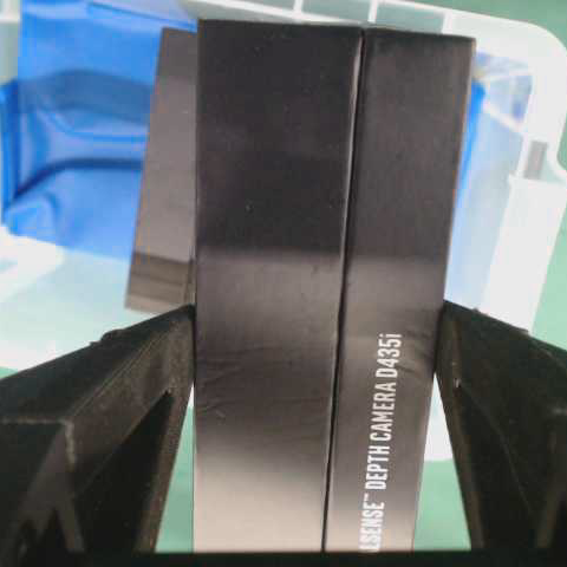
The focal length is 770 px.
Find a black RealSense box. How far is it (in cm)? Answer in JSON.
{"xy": [416, 73], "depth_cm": 13.9}
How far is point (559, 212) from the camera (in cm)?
32.1
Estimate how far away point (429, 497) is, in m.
0.537
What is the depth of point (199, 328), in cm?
14.8
